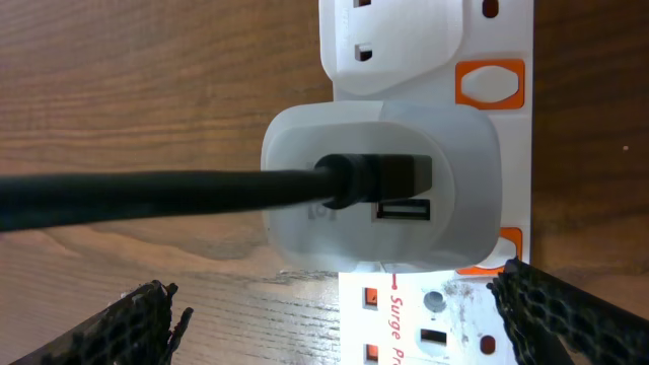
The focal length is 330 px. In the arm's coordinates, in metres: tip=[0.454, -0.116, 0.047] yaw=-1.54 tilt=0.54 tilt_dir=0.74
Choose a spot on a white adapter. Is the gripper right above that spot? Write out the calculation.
White adapter: pixel (366, 237)
Where the gripper would land: (351, 271)
Offset right in the image: about 0.014 m
Offset up in the image: about 0.020 m
Image right, in the arm's axes = (cos(yaw), sin(yaw)) = (cos(-1.54), sin(-1.54)) = (0.031, -1.000)
Image up, in the arm's axes = (-sin(yaw), cos(yaw)) = (1.000, 0.031)
Move = offset right * image right + offset up * image up = 0.014 * (0.031, -1.000) + 0.020 * (1.000, 0.031) = (0.020, -0.013) m
Target = tip + move = (0.454, -0.116) + (0.020, -0.013) = (0.474, -0.129) m
Distance to move = sqrt(0.020^2 + (-0.013)^2) = 0.024 m
Lined up (within 0.02 m)? 0.024 >= 0.02, so no
